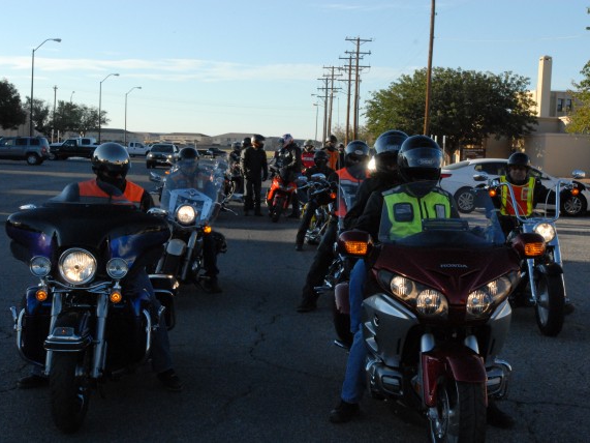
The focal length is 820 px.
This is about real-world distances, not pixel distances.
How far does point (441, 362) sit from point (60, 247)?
2.26 meters

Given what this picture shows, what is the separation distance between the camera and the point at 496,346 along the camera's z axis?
170 inches

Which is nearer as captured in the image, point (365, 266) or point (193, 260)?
point (365, 266)

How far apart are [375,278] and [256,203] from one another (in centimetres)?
1528

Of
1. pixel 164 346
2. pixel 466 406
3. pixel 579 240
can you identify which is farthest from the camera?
pixel 579 240

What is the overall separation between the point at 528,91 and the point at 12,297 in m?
64.8

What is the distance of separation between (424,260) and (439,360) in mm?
509

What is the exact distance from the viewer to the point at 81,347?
4.45 metres

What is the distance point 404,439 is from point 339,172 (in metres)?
3.27

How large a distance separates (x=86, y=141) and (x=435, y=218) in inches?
2653

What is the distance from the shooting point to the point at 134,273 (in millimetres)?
4920

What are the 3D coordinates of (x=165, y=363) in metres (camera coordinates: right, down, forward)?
(-0.86, 0.95, 5.46)

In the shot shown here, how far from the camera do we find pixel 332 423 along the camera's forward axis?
16.4ft

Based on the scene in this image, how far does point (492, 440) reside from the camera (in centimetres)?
478

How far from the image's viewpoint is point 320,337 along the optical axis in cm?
734

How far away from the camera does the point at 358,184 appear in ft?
25.1

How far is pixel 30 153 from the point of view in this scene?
53124 mm

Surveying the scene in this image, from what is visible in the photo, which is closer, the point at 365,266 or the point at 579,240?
the point at 365,266

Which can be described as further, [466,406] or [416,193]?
[416,193]

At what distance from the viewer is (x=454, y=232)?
14.3 feet

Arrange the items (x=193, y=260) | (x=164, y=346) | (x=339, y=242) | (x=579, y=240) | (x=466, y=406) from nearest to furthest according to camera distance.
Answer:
(x=466, y=406)
(x=339, y=242)
(x=164, y=346)
(x=193, y=260)
(x=579, y=240)

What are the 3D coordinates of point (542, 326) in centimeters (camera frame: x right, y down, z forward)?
(235, 99, 772)

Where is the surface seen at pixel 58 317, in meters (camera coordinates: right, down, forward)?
(-1.35, 0.55, 4.67)
